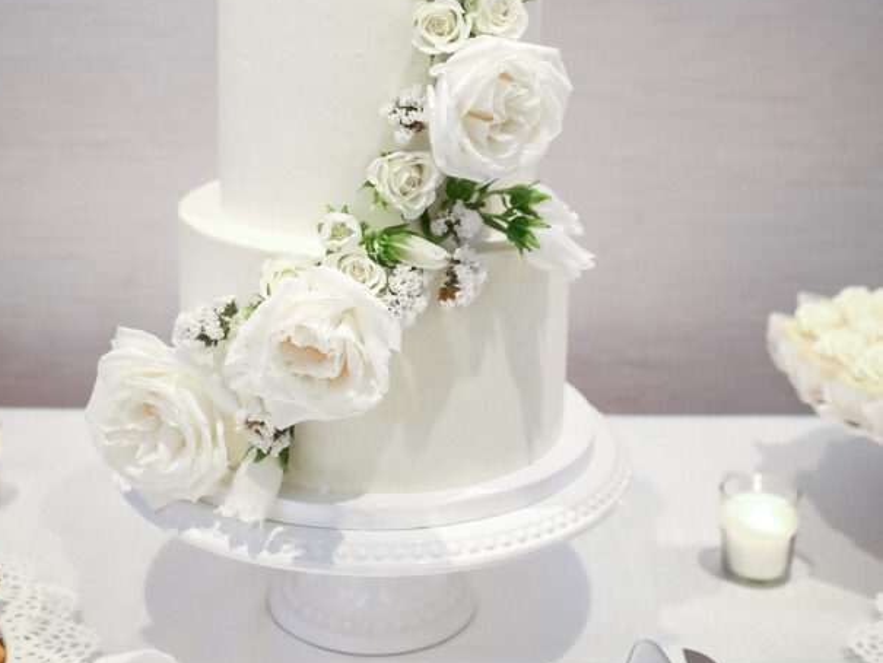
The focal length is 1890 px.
range to the middle cake tier at (308, 82) (centimeters) = 114.6
depth at the white cake stand at (410, 543) (centimeters) = 110.7
measured depth of the spot at (332, 69) (centimeters) = 113.9
the cascading floral arrangement depth value (centimeters) = 111.5
distant one of the spot at (60, 538), the bottom cake tier at (435, 371) = spot at (60, 538)
the three-tier white wedding cake depth (from camera) (centimeters) = 114.5
